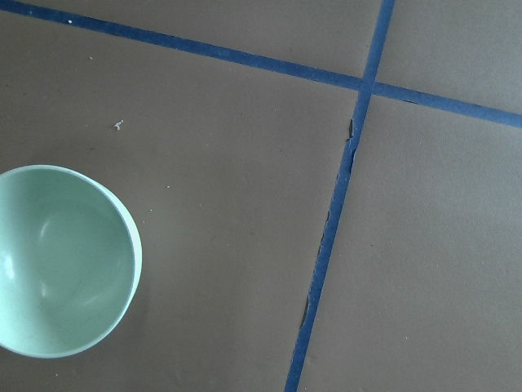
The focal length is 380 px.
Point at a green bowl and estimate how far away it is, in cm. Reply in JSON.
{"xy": [71, 245], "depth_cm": 30.2}
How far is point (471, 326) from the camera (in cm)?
30.5
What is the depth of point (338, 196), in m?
0.31
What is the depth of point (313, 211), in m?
0.31
